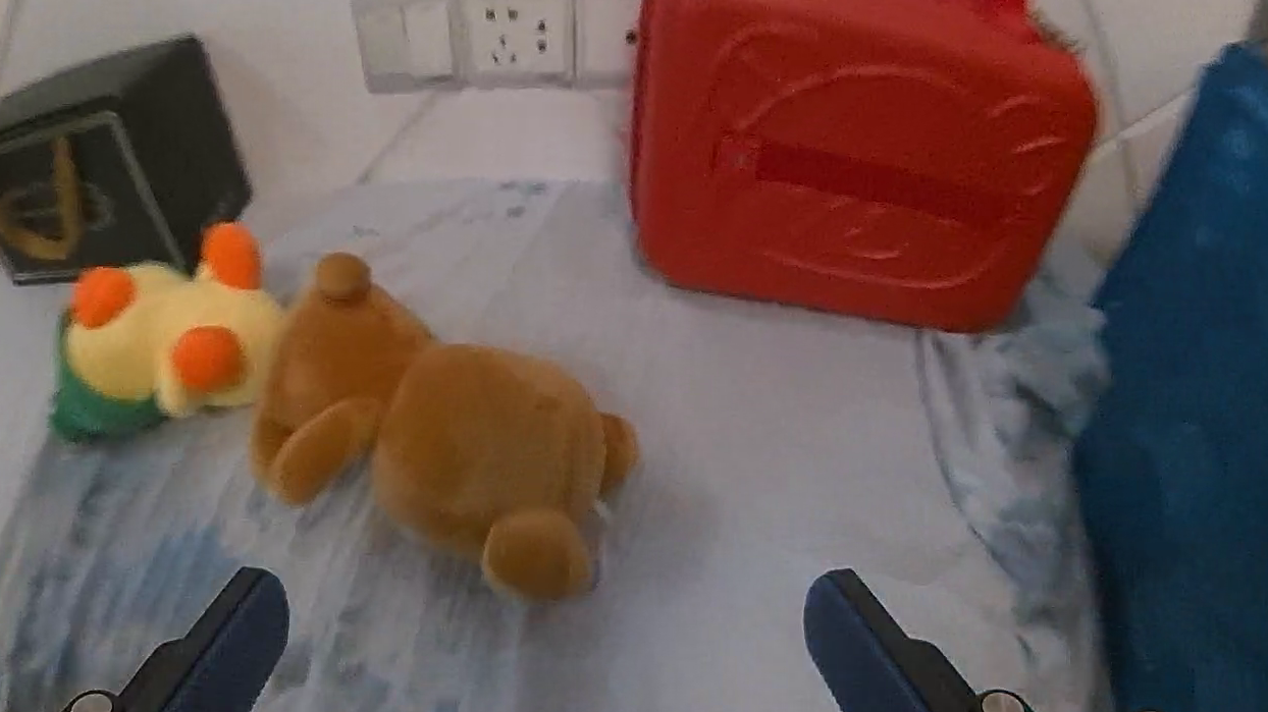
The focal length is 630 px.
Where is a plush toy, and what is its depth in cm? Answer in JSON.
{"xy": [488, 446], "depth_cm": 24.0}
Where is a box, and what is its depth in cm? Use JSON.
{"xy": [109, 161], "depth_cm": 36.5}
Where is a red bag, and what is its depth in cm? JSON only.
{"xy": [862, 138], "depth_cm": 28.8}
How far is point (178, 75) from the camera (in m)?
0.385
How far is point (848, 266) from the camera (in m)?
0.356
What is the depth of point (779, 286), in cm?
38.6
